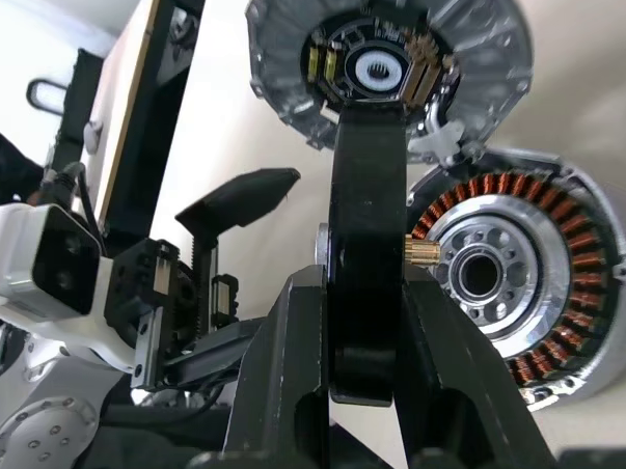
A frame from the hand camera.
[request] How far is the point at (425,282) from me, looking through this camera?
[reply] 80 millimetres
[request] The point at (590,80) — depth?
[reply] 156 millimetres
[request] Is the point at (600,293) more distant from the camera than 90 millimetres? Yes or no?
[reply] yes
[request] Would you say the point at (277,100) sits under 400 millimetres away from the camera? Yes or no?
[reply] yes
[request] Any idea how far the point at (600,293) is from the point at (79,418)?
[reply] 264 millimetres
